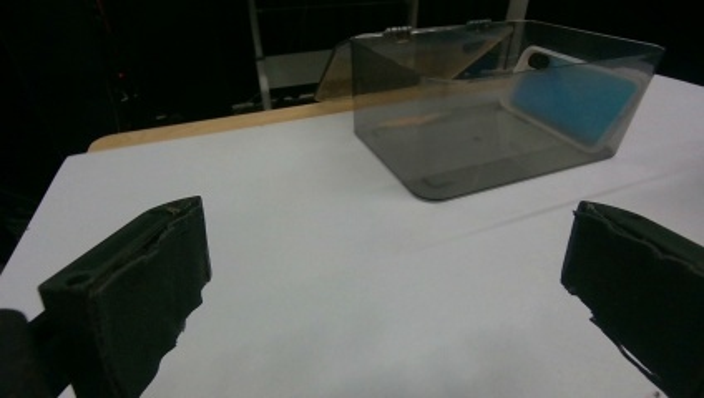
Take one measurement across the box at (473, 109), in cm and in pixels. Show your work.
Real size ~ 25.4 cm
Opposite edges: (354, 118), (641, 98)
Size in the image = sqrt((641 - 354)**2 + (118 - 98)**2) = 288 px
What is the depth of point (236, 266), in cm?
23.4
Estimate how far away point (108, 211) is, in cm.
28.5
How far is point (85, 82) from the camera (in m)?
1.16
